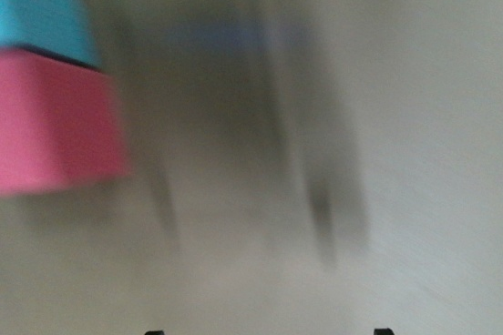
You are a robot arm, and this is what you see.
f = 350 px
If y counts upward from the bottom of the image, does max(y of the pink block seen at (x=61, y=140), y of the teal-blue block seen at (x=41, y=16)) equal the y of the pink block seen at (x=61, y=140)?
no
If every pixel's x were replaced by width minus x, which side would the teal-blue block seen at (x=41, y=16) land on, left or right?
right
